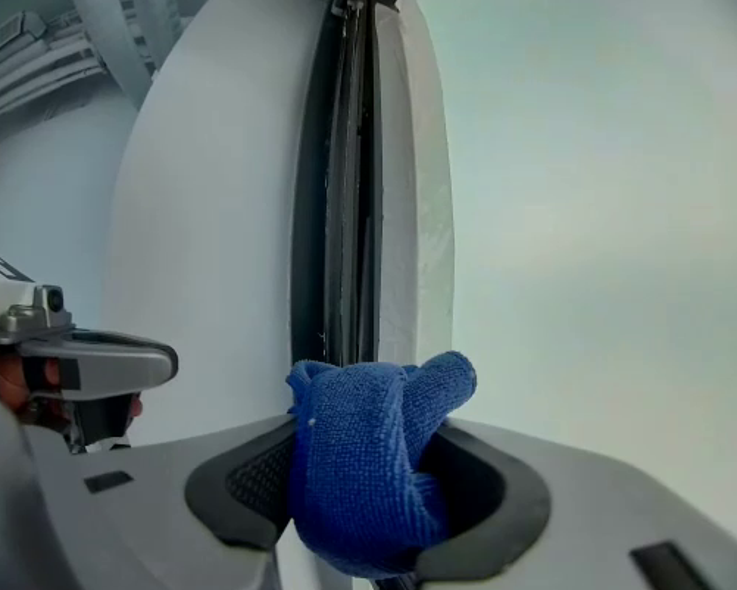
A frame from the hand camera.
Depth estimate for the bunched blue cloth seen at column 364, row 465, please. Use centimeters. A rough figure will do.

6 cm

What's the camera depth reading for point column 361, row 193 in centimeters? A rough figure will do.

22 cm

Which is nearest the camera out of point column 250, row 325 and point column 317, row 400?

Point column 317, row 400

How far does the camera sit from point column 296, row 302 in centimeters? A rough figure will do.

25 cm

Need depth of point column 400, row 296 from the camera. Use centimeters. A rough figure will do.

24 cm

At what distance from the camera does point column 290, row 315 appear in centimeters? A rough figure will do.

26 cm

